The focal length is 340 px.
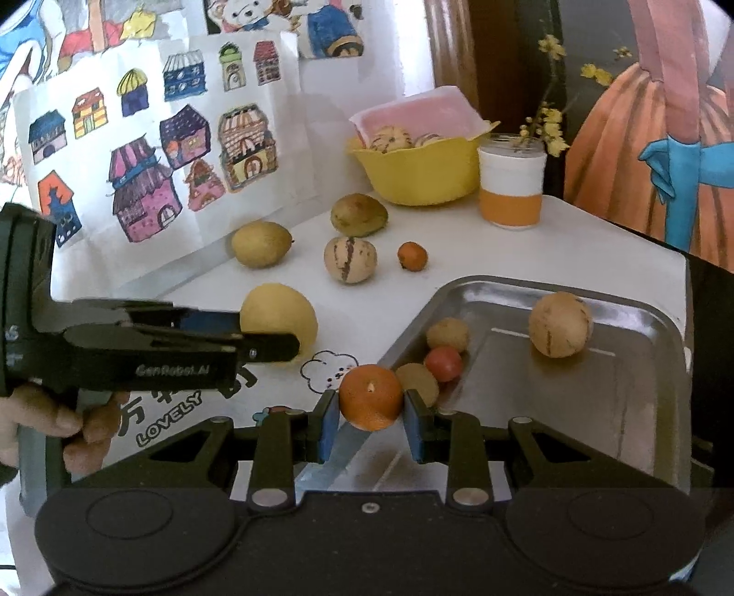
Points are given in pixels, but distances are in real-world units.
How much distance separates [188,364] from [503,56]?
0.672m

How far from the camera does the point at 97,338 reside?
0.379ft

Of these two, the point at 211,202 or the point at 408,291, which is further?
the point at 211,202

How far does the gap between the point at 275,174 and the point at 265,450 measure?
0.414 metres

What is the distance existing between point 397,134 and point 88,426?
419mm

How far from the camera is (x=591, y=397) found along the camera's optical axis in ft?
0.590

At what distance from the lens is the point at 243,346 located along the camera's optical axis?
17.1 cm

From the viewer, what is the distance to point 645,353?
190mm

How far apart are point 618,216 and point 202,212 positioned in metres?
0.736

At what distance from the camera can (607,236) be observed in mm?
350

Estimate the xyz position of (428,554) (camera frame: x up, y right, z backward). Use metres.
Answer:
(-0.037, 0.009, -0.043)

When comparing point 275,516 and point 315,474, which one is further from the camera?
point 315,474

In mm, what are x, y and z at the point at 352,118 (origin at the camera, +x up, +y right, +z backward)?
(265, -26, -407)

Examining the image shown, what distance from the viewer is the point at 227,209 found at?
1.232ft

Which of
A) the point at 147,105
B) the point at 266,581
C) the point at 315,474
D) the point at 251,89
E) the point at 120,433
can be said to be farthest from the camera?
the point at 251,89

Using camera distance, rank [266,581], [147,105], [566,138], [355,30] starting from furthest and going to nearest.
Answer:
[566,138], [355,30], [147,105], [266,581]

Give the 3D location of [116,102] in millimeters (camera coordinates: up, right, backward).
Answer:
(217, -260, -223)

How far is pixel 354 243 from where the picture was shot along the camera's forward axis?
0.988ft

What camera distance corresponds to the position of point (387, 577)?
3.8 centimetres

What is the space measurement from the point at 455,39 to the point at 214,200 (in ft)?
1.406

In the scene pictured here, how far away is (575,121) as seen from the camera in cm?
50.5
